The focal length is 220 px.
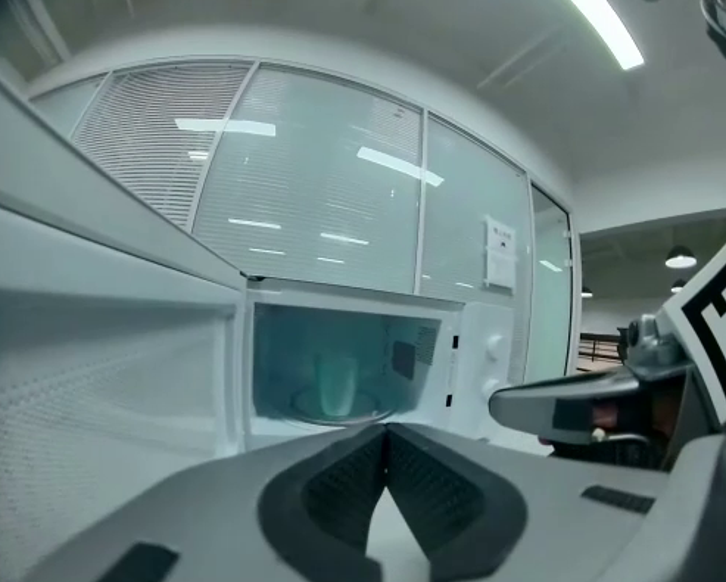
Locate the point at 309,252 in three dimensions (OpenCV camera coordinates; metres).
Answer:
(-0.234, -0.170, 0.977)

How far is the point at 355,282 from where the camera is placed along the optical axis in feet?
3.384

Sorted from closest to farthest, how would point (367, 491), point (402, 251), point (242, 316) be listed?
point (367, 491), point (242, 316), point (402, 251)

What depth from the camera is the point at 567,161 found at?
6.677 ft

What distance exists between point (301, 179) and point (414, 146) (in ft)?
2.349

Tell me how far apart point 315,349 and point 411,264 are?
75.5 cm

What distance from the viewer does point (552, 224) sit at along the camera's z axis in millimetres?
1796

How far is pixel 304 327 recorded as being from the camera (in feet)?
1.759

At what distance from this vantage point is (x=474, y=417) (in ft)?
1.020

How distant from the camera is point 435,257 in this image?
3.887 ft

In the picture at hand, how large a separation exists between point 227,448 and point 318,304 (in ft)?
0.667

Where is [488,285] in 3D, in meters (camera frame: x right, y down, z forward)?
(0.806, -0.052, 1.312)

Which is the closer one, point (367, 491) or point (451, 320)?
point (367, 491)

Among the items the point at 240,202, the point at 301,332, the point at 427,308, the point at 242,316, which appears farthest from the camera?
the point at 240,202

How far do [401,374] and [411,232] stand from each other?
877 millimetres

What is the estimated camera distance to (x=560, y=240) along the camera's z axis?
183.2 centimetres

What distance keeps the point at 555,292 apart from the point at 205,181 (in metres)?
2.747

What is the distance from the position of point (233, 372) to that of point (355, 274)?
843mm

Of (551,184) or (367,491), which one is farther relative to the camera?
(551,184)

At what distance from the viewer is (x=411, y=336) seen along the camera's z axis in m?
0.429

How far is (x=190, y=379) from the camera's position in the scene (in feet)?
0.450

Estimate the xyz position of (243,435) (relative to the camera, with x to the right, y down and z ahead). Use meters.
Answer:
(-0.157, 0.179, 0.234)

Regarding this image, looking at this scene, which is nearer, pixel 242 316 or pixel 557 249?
pixel 242 316
